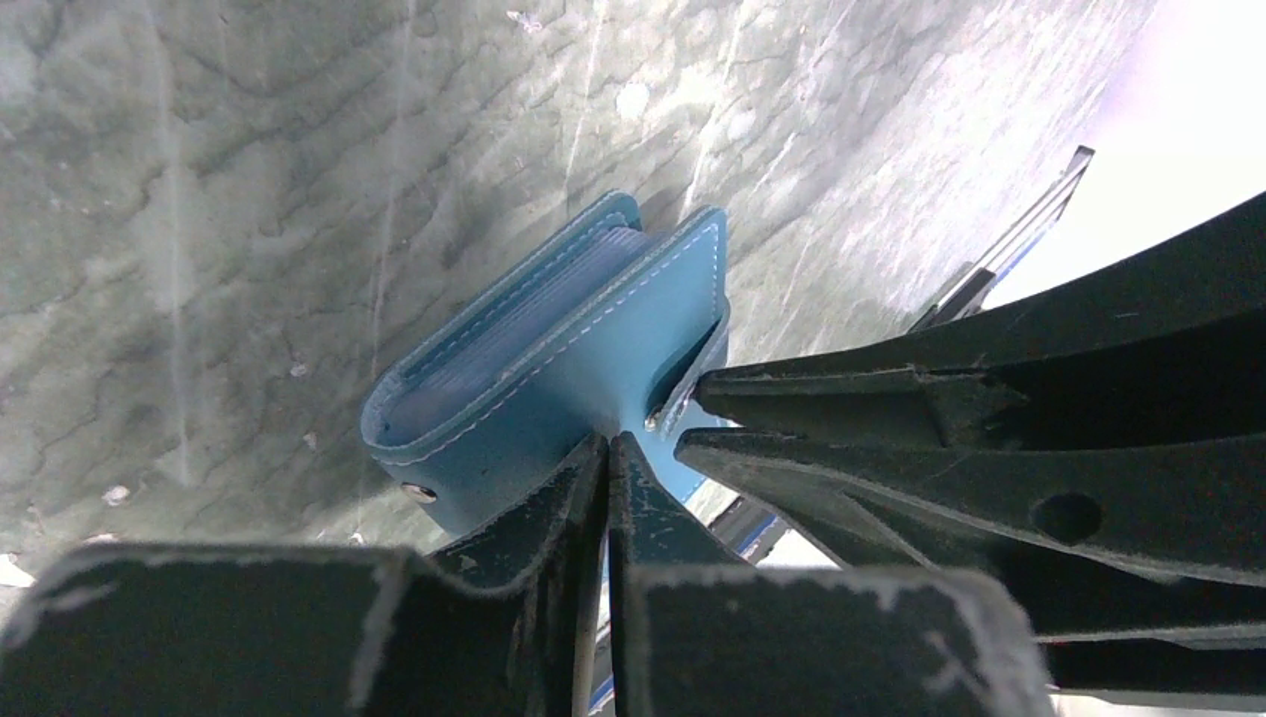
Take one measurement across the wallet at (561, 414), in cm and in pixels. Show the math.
Real size ≈ 7.9 cm
Opposite edges: (433, 519), (724, 282)
Apparent size = √((724 − 433)² + (519 − 282)²) = 375 px
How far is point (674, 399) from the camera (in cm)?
15.5
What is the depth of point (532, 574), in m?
0.068
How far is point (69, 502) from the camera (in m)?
0.086
